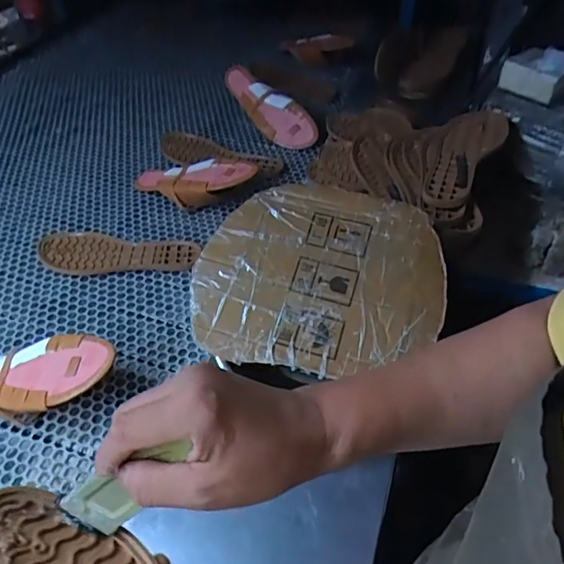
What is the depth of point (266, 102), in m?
0.955
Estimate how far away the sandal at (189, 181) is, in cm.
84.1
